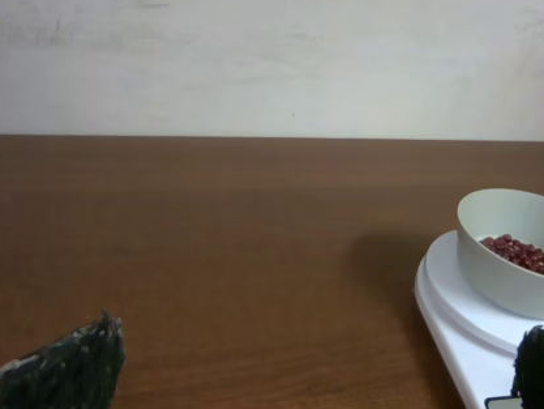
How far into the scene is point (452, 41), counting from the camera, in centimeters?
Roughly 58.2 cm from the viewpoint.
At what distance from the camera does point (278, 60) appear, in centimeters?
Approximately 57.7 cm.
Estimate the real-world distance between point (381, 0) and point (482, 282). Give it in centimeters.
About 42.1 cm, straight-line.
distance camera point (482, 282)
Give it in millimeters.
About 285 mm from the camera.
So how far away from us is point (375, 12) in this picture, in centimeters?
Estimated at 55.5 cm.
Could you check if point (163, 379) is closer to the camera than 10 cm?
No
